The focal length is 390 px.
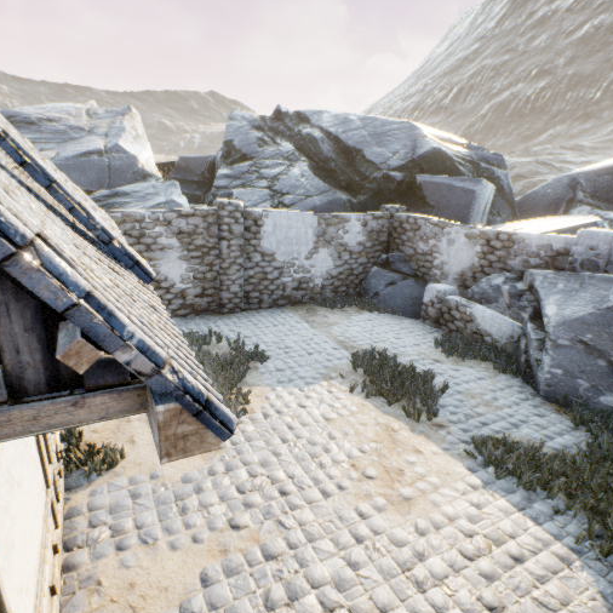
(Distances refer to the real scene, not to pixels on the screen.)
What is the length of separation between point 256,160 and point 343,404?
553 inches

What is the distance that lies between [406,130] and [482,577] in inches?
701

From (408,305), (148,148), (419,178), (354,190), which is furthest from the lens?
(148,148)

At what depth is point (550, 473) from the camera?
555cm

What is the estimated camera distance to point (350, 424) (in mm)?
6647

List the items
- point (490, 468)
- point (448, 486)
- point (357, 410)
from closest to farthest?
point (448, 486) → point (490, 468) → point (357, 410)

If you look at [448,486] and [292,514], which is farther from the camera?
[448,486]

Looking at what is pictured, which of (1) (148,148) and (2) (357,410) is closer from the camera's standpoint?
(2) (357,410)

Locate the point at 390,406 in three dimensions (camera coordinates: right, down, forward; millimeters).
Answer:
(1594, 1910, 7304)

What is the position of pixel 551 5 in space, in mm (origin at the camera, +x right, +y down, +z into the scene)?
(50137, -61363, 83822)

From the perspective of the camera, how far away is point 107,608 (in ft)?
11.5

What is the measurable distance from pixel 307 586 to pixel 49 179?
14.3 feet

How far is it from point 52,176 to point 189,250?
7.93 meters

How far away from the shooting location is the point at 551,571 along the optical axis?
4.25m

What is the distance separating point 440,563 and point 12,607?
3.99 meters

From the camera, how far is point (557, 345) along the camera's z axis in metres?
7.94

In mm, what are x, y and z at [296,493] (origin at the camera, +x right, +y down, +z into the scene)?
(-139, 2508, 5054)

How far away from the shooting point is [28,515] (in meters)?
3.03

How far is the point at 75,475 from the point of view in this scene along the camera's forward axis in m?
5.07

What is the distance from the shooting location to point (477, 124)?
74.6m

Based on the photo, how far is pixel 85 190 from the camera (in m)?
16.6

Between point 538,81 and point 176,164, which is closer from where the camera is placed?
point 176,164

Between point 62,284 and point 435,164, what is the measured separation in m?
17.9
